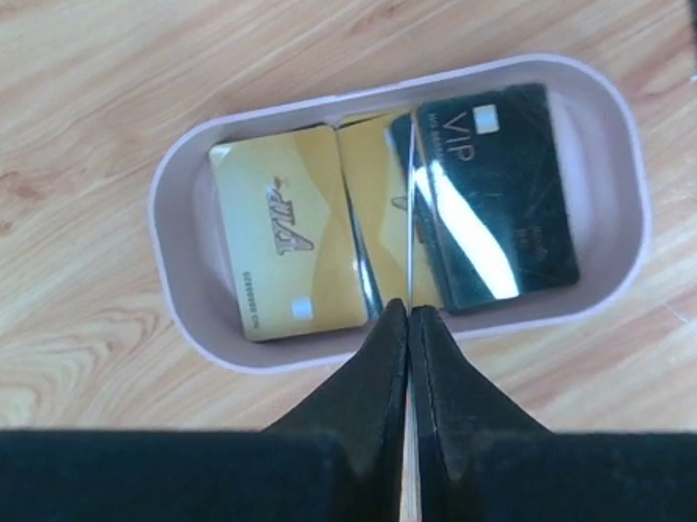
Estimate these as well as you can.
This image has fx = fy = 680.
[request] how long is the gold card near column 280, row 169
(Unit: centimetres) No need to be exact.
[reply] Roughly 9 cm at its longest.
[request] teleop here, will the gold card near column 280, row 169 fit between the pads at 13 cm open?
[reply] yes
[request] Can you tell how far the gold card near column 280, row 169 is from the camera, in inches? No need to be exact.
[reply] Estimated at 11 in.
